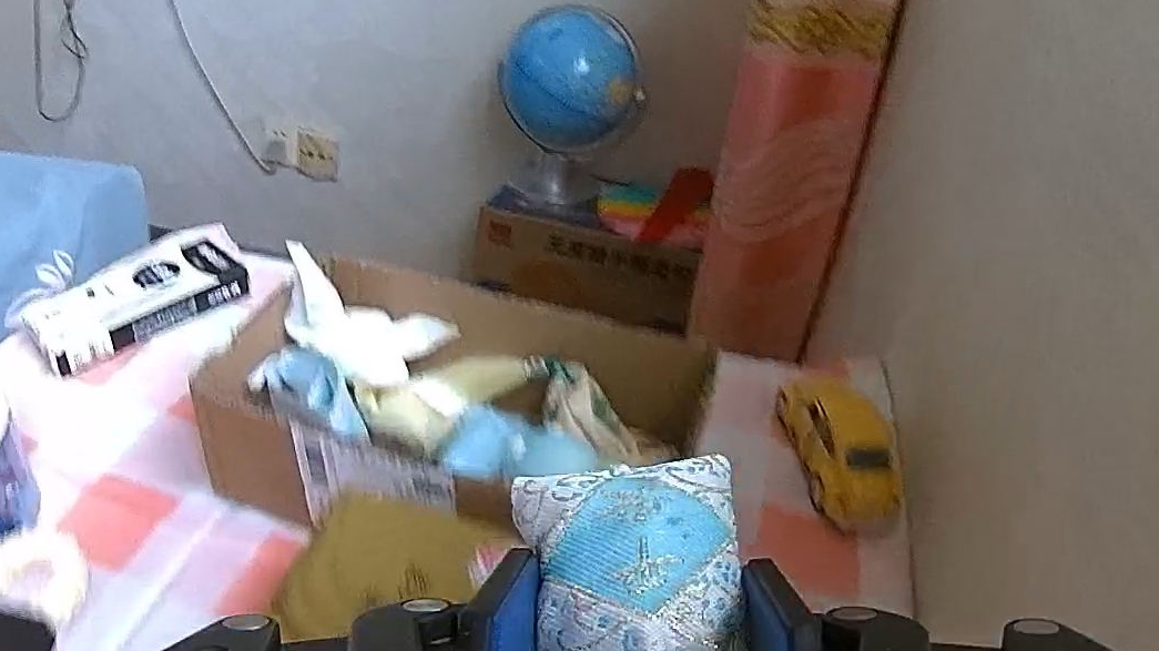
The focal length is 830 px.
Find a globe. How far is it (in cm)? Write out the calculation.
Pixel: (569, 69)
Edges: (510, 116), (643, 90)
Size in the image = sqrt((643 - 510)**2 + (116 - 90)**2) = 136 px
Real size ~ 19.0 cm
Distance from the camera = focal length * real size / size in the image = 830 * 19.0 / 136 = 116.0 cm
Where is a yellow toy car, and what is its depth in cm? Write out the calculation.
Pixel: (840, 440)
Edges: (801, 465), (889, 428)
Size in the image = sqrt((889 - 801)**2 + (465 - 428)**2) = 95 px
Real size ~ 5.3 cm
Distance from the camera = focal length * real size / size in the image = 830 * 5.3 / 95 = 46.3 cm
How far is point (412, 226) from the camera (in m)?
1.440
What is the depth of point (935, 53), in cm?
62.1
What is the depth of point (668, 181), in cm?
132.0
